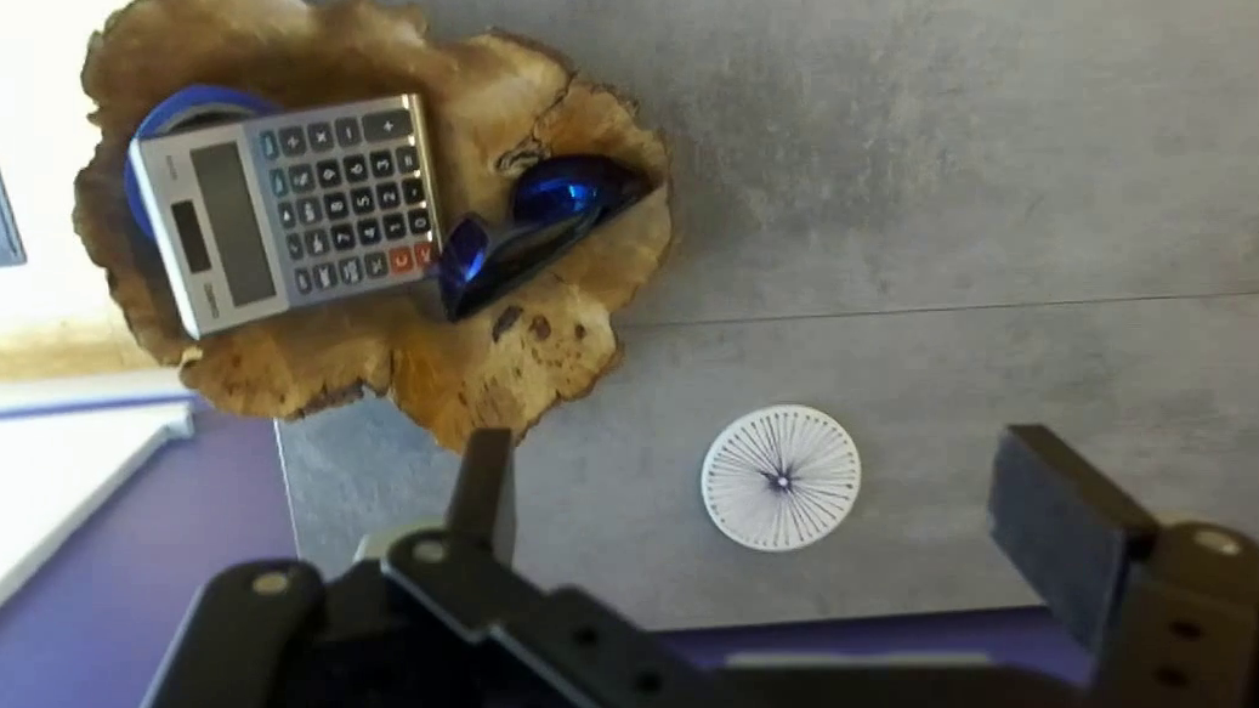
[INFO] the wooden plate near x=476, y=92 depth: 47.5 centimeters
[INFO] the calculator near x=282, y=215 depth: 46.8 centimeters
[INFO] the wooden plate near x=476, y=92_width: 29.3 centimeters
